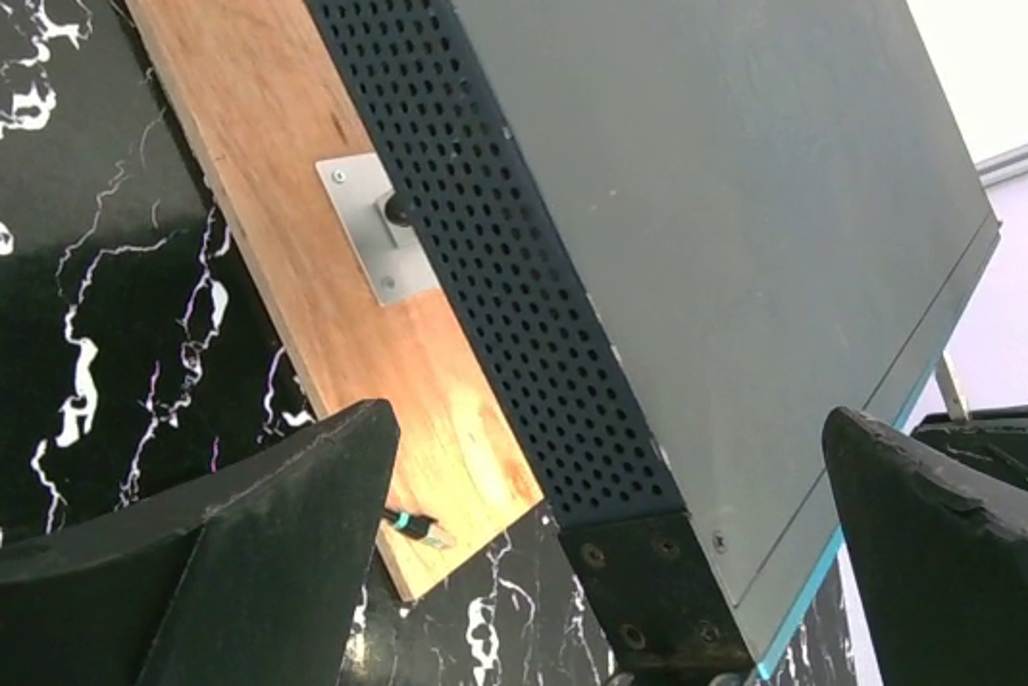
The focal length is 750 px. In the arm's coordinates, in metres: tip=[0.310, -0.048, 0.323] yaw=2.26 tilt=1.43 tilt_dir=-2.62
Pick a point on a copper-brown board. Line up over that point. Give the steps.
Copper-brown board: at (233, 41)
Spot straight below the gripper: (74, 580)
Offset right in the picture ≈ -0.018 m (measured in the arm's xy plane; from this camera angle, the point appears right of the landing spot)
Offset up in the picture ≈ 0.310 m
Picture right, in the arm's axes = (cos(yaw), sin(yaw)) = (cos(2.26), sin(2.26)) = (-0.636, 0.772)
Picture up, in the arm's axes = (-sin(yaw), cos(yaw)) = (-0.772, -0.636)
Move = offset right * picture right + offset up * picture up = -0.018 * (-0.636, 0.772) + 0.310 * (-0.772, -0.636) = (-0.228, -0.211) m
Target = tip + move = (0.310, -0.048) + (-0.228, -0.211) = (0.082, -0.259) m
Distance to move = sqrt((-0.228)^2 + (-0.211)^2) = 0.311 m
Lined up before moving (within 0.02 m)? 0.311 >= 0.02, so no
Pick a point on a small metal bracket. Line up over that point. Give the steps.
Small metal bracket: at (391, 253)
Spot straight below the gripper: (74, 580)
Offset right in the picture ≈ 0.113 m
Offset up in the picture ≈ 0.223 m
Picture right, in the arm's axes = (cos(yaw), sin(yaw)) = (cos(2.26), sin(2.26)) = (-0.636, 0.772)
Picture up, in the arm's axes = (-sin(yaw), cos(yaw)) = (-0.772, -0.636)
Move = offset right * picture right + offset up * picture up = 0.113 * (-0.636, 0.772) + 0.223 * (-0.772, -0.636) = (-0.244, -0.055) m
Target = tip + move = (0.310, -0.048) + (-0.244, -0.055) = (0.066, -0.103) m
Distance to move = sqrt((-0.244)^2 + (-0.055)^2) = 0.250 m
Lined up before moving (within 0.02 m)? 0.250 >= 0.02, so no
